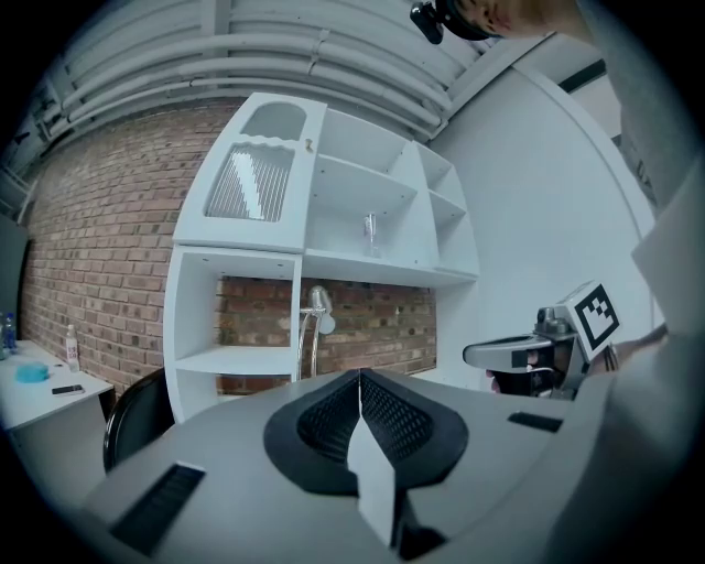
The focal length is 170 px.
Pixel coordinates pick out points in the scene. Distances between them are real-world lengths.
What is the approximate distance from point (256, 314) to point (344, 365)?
1.322 ft

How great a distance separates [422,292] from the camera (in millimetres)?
877

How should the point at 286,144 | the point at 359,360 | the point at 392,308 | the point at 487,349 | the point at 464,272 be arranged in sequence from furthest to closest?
the point at 392,308 > the point at 359,360 > the point at 464,272 > the point at 286,144 > the point at 487,349

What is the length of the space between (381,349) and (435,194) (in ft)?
2.290

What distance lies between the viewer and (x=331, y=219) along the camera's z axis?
26.05 inches

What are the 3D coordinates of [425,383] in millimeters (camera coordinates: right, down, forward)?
(39, 55, 80)

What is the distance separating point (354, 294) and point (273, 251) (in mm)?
438

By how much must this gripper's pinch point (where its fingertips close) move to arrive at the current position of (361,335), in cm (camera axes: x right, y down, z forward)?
(2.3, 17.1, 59.2)

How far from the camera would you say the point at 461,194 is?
67.0 centimetres

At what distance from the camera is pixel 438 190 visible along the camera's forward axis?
791 millimetres

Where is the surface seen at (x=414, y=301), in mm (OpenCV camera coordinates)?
(316, 92, 845)

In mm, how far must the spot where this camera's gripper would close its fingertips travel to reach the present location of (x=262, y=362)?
331

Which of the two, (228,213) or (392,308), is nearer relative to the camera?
(228,213)

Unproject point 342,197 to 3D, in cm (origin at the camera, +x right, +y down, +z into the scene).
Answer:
(-5.0, -34.0, 61.1)

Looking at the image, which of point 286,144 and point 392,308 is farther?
point 392,308

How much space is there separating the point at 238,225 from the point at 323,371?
0.583 meters

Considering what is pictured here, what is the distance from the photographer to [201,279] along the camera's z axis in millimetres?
341

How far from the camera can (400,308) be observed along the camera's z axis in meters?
0.803

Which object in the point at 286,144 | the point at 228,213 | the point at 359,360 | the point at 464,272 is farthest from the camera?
the point at 359,360

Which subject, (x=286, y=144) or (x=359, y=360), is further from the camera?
(x=359, y=360)

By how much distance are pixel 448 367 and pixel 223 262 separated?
96.9cm

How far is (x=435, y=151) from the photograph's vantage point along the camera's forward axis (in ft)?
3.813

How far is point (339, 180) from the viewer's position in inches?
20.34

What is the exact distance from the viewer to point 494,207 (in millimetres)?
781

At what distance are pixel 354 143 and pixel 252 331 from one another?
900 mm

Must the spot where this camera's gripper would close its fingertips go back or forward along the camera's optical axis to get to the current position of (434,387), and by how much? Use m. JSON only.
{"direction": "back", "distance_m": 0.036}

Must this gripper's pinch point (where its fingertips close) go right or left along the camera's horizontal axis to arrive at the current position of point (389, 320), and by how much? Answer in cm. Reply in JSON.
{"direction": "right", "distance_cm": 15.6}
